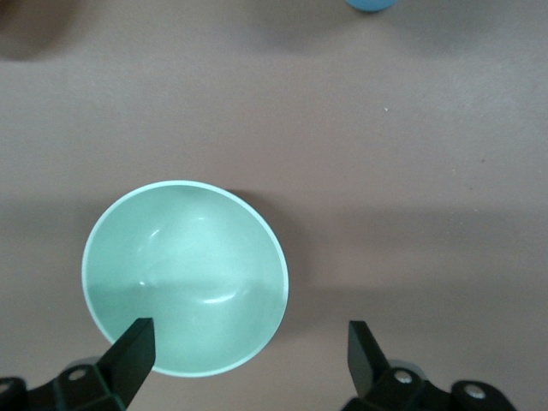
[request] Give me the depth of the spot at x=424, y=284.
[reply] 0.264 metres
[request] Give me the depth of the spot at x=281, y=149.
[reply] 0.249 metres
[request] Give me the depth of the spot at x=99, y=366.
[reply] 0.113 metres
